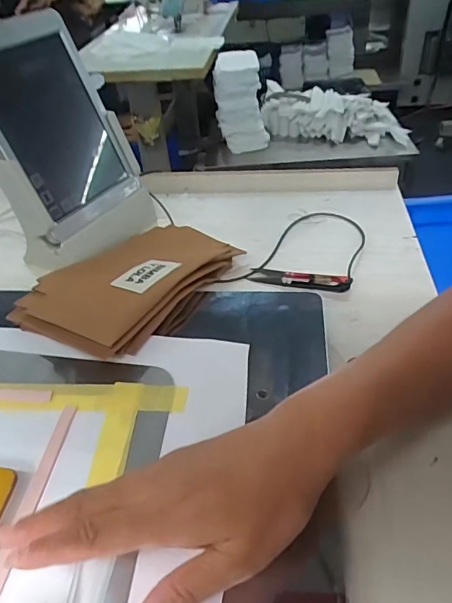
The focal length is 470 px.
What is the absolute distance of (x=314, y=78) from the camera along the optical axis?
259.9 centimetres

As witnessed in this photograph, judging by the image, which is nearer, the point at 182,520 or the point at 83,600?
the point at 182,520

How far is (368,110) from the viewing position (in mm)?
1611

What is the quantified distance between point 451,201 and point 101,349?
0.550m

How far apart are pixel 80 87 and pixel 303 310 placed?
36.4cm

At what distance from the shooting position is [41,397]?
0.374 meters

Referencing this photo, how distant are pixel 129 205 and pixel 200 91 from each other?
2243 mm

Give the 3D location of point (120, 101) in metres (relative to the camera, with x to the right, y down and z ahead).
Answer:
(-0.510, -0.967, 2.273)

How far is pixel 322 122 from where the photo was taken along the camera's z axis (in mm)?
1613

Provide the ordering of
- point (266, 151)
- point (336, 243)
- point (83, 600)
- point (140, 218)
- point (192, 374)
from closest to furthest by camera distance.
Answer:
point (83, 600) < point (192, 374) < point (336, 243) < point (140, 218) < point (266, 151)

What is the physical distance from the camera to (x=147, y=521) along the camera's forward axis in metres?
0.238

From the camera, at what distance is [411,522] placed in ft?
1.005

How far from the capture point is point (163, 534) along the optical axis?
23.5cm

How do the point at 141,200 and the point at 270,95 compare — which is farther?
the point at 270,95

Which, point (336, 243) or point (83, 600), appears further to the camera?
point (336, 243)

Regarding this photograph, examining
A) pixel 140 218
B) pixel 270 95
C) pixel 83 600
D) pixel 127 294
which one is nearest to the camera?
pixel 83 600

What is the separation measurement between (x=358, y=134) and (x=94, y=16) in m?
1.703

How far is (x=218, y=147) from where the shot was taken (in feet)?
5.500

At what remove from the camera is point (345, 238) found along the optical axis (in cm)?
54.5

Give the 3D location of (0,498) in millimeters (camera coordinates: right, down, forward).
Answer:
(-140, 123, 293)

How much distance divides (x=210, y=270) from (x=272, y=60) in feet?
8.252

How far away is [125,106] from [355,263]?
208.8 cm

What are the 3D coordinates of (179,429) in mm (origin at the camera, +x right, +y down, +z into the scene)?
(-34, 92, 338)
